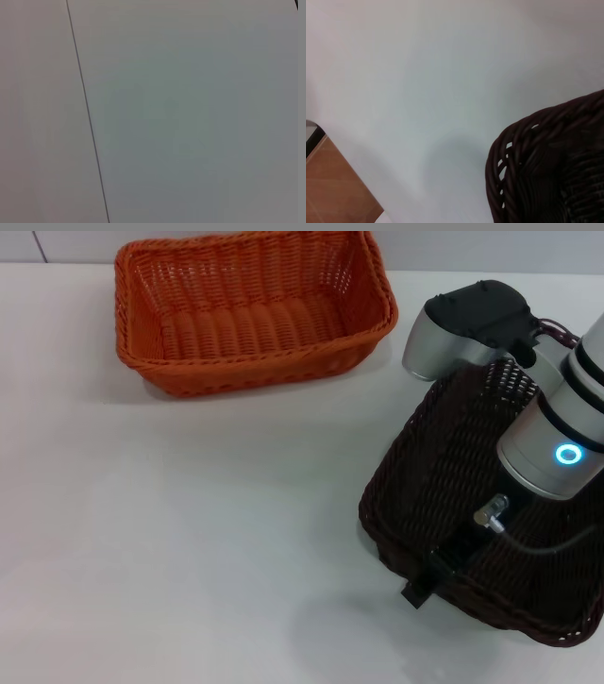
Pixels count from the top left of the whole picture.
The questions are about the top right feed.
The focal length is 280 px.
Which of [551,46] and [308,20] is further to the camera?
[308,20]

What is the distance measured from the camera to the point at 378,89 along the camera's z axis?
31.3 centimetres

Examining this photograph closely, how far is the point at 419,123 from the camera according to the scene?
0.29m

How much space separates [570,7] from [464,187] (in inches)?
7.33

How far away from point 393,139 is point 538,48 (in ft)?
0.56

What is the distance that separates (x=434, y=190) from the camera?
28.0cm

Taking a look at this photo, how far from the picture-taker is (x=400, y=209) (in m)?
0.29

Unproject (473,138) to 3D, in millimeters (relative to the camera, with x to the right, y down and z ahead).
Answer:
(14, 25, 269)

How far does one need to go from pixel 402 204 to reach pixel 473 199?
7.7 centimetres

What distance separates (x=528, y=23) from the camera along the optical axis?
254mm

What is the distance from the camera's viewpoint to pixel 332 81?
0.34m

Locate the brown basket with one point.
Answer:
[547, 167]

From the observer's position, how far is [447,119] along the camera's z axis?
0.28m

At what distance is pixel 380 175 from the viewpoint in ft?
1.00

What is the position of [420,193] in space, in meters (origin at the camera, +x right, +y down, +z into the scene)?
(-0.038, 0.082, 0.286)

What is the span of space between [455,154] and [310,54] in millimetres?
228

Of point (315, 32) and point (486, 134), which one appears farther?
point (315, 32)
